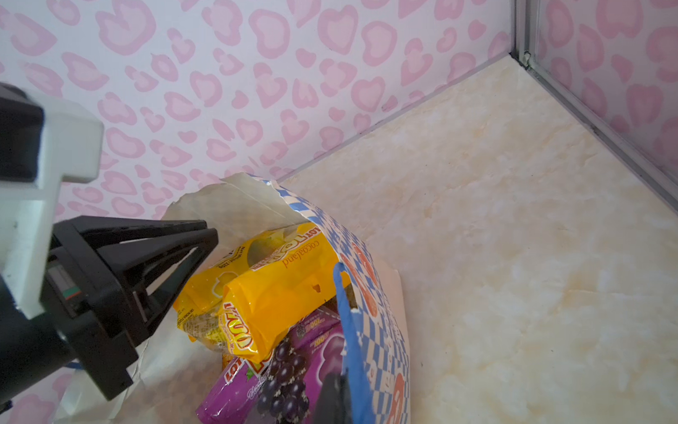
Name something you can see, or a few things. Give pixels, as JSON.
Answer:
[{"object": "thin blue cord handle", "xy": [350, 324]}]

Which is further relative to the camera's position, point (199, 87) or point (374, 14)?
point (199, 87)

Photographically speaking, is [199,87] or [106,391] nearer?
[106,391]

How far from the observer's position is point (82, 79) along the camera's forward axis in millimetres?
520

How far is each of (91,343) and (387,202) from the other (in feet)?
1.423

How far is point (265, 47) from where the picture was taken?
20.58 inches

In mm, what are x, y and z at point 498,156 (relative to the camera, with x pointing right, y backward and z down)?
(252, -450, -81)

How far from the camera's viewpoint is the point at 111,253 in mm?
158

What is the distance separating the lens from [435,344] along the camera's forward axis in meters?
0.354

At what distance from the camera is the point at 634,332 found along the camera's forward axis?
0.278 metres

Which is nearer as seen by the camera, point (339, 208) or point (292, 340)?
point (292, 340)

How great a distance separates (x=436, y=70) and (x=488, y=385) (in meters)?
0.535

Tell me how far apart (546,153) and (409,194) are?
204 millimetres

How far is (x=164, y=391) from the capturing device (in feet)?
0.929

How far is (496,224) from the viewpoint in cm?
39.8

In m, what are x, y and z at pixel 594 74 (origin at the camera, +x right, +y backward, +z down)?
(0.393, -0.445, -0.198)

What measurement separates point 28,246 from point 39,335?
0.138ft

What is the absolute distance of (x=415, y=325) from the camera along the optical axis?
14.88 inches
